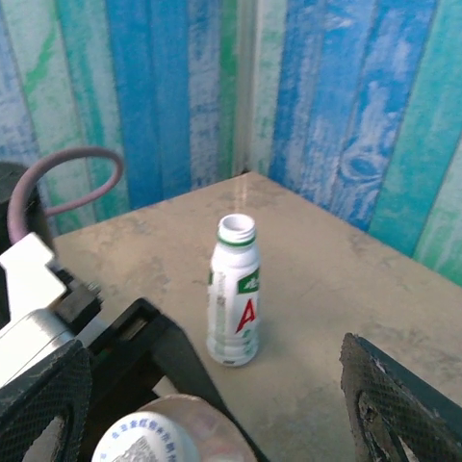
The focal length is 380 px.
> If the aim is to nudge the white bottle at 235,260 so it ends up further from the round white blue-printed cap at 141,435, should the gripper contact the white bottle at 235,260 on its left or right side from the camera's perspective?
left
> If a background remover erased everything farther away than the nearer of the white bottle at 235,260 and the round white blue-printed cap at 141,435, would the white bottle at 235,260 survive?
no
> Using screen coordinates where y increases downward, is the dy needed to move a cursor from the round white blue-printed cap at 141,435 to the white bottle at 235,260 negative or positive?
negative
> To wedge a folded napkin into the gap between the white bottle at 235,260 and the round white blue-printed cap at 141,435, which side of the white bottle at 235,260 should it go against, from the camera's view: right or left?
left
